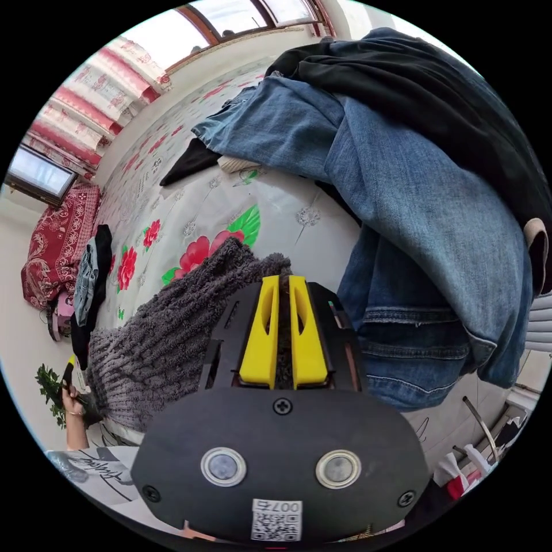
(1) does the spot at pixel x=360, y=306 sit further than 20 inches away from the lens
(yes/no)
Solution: No.
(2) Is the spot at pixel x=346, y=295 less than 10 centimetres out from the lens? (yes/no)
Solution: No.
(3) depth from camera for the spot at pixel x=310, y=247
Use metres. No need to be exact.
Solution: 0.24 metres.
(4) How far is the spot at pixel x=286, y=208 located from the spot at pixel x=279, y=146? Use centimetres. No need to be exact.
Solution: 12 centimetres.
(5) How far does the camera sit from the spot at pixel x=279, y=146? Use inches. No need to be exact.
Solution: 9 inches.
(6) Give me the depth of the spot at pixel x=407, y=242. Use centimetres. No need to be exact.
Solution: 11 centimetres.
